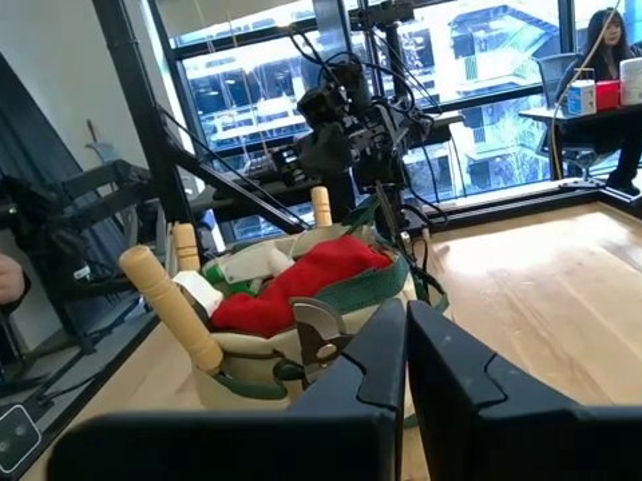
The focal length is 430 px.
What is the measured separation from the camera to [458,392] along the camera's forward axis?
0.203ft

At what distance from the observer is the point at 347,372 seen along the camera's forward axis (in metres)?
0.067

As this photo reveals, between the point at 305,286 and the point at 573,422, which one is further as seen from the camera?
the point at 305,286

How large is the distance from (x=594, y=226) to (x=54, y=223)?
91.3cm

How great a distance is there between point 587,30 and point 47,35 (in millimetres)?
3726

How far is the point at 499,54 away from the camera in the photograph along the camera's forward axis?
135.79 inches

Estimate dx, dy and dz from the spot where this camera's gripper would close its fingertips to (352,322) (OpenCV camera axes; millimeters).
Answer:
(-3, 30, 151)

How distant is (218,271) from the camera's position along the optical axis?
377 mm

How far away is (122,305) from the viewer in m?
3.550

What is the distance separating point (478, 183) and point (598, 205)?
3086 mm

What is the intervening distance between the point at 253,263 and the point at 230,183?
0.429m

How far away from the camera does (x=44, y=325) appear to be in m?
3.186

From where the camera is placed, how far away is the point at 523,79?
11.333 feet

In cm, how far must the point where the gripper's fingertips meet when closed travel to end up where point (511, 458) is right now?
6.2

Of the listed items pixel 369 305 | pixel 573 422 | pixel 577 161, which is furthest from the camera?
pixel 577 161

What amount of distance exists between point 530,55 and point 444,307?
12.664ft

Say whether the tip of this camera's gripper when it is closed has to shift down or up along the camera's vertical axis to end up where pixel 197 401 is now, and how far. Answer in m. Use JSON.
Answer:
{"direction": "down", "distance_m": 0.140}

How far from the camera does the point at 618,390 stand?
304 mm

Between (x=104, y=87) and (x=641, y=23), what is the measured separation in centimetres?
425.4

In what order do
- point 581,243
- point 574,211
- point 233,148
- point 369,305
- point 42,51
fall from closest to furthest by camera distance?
point 369,305 → point 581,243 → point 574,211 → point 42,51 → point 233,148

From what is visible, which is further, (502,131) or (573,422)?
(502,131)

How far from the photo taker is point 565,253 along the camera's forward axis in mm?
550

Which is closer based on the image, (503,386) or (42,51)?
(503,386)

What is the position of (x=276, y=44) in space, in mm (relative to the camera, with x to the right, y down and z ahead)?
(-364, -1644, 3682)

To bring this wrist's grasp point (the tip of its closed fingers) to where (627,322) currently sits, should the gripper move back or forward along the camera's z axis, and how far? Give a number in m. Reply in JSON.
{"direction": "forward", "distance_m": 0.270}

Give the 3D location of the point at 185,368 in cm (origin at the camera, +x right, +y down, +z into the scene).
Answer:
(-15.3, 14.6, 51.3)

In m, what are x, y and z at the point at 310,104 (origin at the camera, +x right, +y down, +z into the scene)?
(-0.012, -0.189, 0.608)
